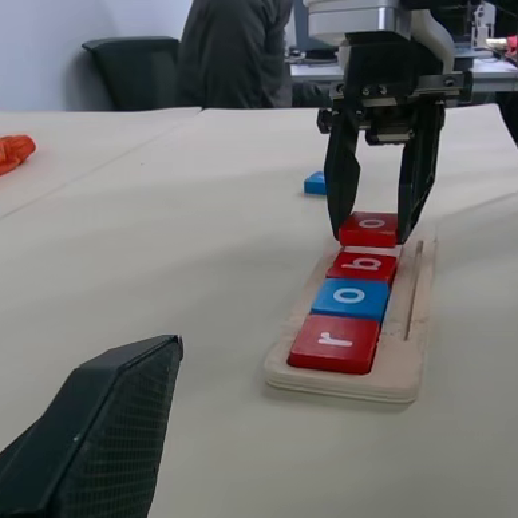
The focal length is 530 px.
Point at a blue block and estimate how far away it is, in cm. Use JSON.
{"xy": [341, 297], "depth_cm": 23.0}
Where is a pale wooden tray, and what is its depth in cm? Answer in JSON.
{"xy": [392, 382], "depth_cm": 18.3}
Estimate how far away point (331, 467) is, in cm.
15.9
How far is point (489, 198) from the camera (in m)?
0.374
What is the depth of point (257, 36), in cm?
97.9
